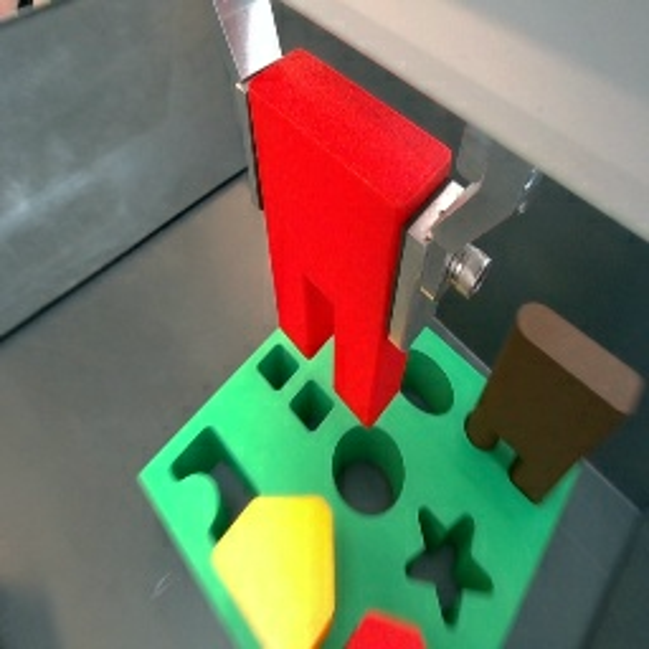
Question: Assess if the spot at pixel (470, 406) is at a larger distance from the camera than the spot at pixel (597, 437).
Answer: yes

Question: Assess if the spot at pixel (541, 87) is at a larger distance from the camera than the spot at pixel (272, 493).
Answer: no

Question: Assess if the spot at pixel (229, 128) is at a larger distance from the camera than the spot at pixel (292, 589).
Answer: yes

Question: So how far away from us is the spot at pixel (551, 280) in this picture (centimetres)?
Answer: 31.7 cm

